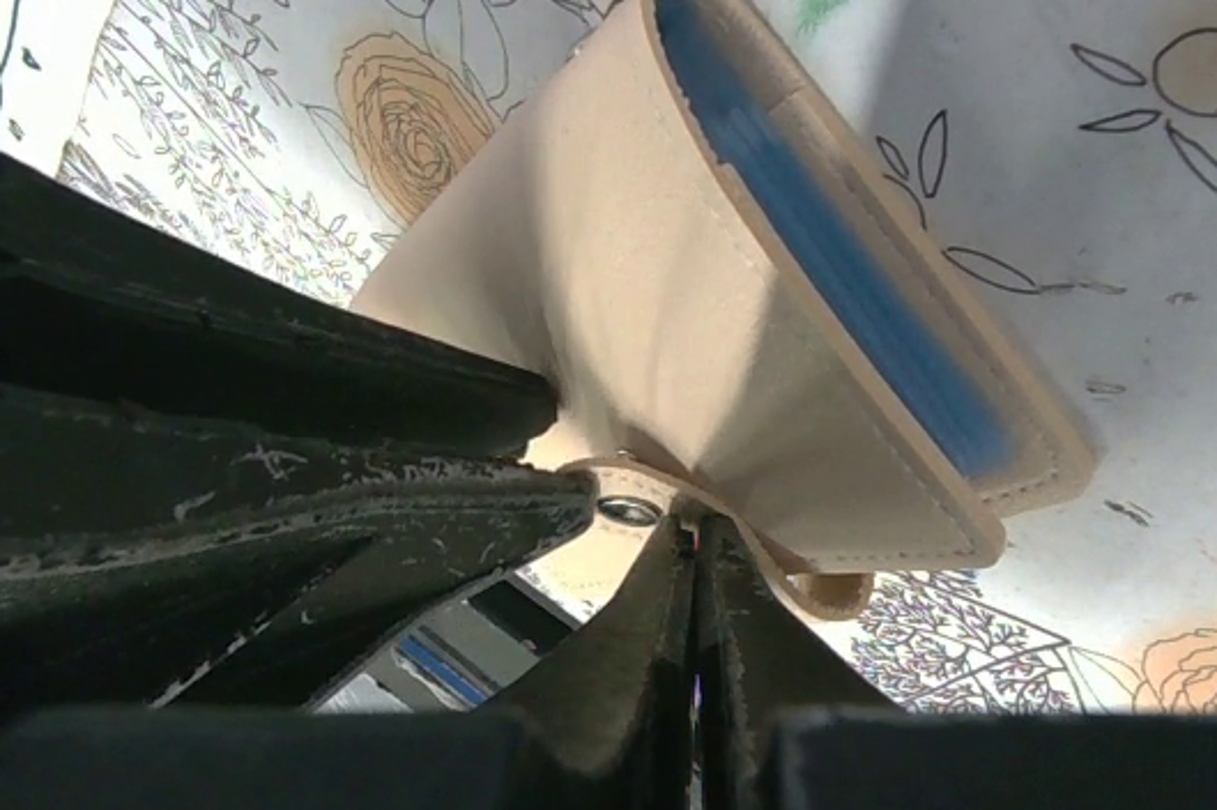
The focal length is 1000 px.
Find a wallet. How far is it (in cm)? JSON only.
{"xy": [670, 251], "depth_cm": 11.1}
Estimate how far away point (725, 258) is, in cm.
10.6
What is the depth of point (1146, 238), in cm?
9.7
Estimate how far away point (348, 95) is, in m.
0.158
